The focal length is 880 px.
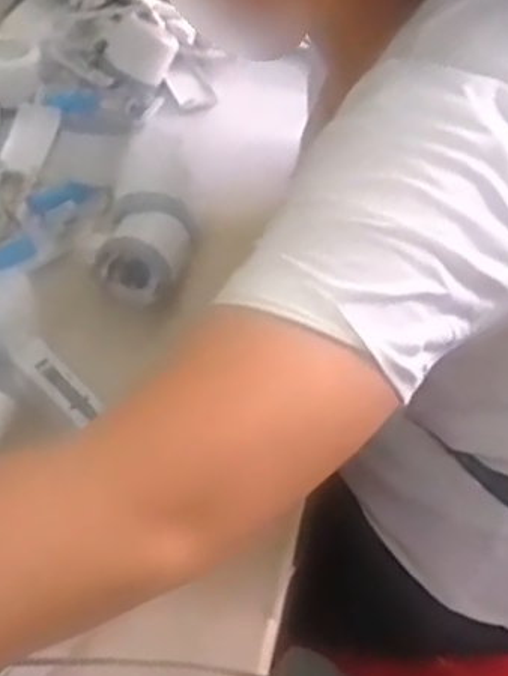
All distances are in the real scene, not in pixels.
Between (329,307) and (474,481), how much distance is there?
31.9cm

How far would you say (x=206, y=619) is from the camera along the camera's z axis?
0.495m

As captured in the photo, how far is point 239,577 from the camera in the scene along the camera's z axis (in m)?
0.512

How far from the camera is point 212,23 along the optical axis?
0.578m

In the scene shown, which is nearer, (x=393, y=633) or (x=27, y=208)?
(x=27, y=208)

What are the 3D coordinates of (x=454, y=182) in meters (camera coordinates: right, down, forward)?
(0.089, -0.070, 0.404)

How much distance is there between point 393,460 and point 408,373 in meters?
0.269

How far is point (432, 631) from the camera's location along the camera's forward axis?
0.789 metres

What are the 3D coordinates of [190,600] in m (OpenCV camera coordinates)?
(-0.037, 0.148, 0.500)

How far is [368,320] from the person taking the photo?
0.381m

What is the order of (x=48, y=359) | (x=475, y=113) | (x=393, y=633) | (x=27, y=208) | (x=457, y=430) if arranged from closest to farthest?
1. (x=475, y=113)
2. (x=48, y=359)
3. (x=457, y=430)
4. (x=27, y=208)
5. (x=393, y=633)

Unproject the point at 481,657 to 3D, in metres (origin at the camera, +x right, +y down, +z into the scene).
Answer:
(0.194, 0.274, 0.785)

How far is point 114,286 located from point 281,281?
0.290 metres

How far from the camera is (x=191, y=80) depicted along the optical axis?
2.670 feet

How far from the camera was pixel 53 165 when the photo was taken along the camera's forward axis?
708mm

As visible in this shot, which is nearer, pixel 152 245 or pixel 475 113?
pixel 475 113

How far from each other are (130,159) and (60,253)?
89 millimetres

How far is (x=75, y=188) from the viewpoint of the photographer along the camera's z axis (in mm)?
698

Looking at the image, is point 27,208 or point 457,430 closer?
point 457,430

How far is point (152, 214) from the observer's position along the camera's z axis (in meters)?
0.626

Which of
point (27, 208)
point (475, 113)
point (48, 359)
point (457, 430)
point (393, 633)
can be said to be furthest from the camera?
point (393, 633)

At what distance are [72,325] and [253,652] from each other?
28.3 cm

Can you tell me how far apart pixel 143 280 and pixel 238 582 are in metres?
0.229
